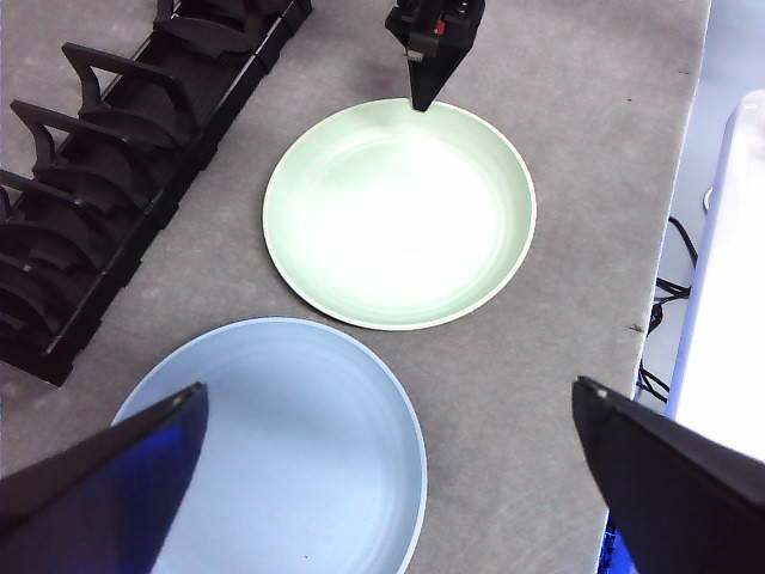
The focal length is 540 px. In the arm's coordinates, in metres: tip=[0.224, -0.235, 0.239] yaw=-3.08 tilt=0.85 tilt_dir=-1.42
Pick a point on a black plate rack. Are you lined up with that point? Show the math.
Black plate rack: pixel (104, 190)
Spot straight below the gripper: (431, 504)
Offset right in the image ≈ -0.240 m
Offset up in the image ≈ 0.223 m
Image right, in the arm's axes = (cos(yaw), sin(yaw)) = (cos(-3.08), sin(-3.08)) = (-0.998, -0.062)
Image up, in the arm's axes = (-sin(yaw), cos(yaw)) = (0.062, -0.998)
Move = offset right · image right + offset up · image up = -0.240 · (-0.998, -0.062) + 0.223 · (0.062, -0.998) = (0.253, -0.208) m
Goal = tip + move = (0.224, -0.235) + (0.253, -0.208) = (0.477, -0.443) m
Length of the move = √(0.253² + (-0.208)²) = 0.328 m
Lined up (within 0.02 m)? 0.328 ≥ 0.02, so no
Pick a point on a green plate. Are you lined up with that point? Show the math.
Green plate: pixel (399, 209)
Spot straight below the gripper: (431, 504)
Offset right in the image ≈ -0.017 m
Offset up in the image ≈ 0.213 m
Image right, in the arm's axes = (cos(yaw), sin(yaw)) = (cos(-3.08), sin(-3.08)) = (-0.998, -0.062)
Image up, in the arm's axes = (-sin(yaw), cos(yaw)) = (0.062, -0.998)
Move = offset right · image right + offset up · image up = -0.017 · (-0.998, -0.062) + 0.213 · (0.062, -0.998) = (0.030, -0.212) m
Goal = tip + move = (0.224, -0.235) + (0.030, -0.212) = (0.254, -0.447) m
Length of the move = √(0.030² + (-0.212)²) = 0.214 m
Lined up (within 0.02 m)? 0.214 ≥ 0.02, so no
